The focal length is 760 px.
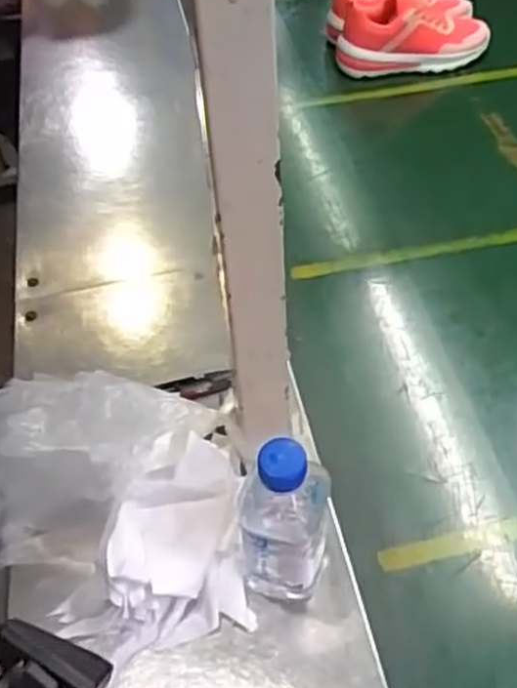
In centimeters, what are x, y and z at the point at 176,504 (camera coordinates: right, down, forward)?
(-6.3, 12.3, 60.0)

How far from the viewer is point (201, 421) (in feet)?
2.12

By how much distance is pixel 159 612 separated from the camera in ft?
1.93

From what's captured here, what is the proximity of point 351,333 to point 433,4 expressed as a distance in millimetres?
616

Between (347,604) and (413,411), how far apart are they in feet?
0.69

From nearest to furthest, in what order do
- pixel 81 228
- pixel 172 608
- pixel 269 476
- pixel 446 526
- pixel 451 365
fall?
pixel 269 476, pixel 172 608, pixel 446 526, pixel 451 365, pixel 81 228

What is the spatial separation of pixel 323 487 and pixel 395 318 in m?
0.28

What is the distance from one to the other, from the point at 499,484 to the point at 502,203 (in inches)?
14.83

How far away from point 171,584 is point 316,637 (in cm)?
11.5

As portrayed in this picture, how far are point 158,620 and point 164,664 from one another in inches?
1.19

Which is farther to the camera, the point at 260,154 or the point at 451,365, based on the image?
the point at 451,365

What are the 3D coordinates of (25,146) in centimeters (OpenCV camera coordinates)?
(-31.5, -26.8, 103.5)

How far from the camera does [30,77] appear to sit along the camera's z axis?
1.17 meters

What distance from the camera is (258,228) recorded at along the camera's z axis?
0.46 m

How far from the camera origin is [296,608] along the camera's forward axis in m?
0.59

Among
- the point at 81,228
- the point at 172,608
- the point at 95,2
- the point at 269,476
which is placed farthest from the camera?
the point at 95,2

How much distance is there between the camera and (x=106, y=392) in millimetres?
643

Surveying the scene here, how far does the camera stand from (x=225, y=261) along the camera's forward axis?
0.48 meters

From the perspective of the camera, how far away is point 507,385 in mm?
754

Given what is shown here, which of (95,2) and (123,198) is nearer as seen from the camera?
(123,198)

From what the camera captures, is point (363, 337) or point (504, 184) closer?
point (363, 337)

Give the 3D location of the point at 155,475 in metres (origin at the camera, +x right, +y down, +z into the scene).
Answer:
(-0.077, 0.099, 0.592)

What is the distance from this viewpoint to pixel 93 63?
44.19 inches
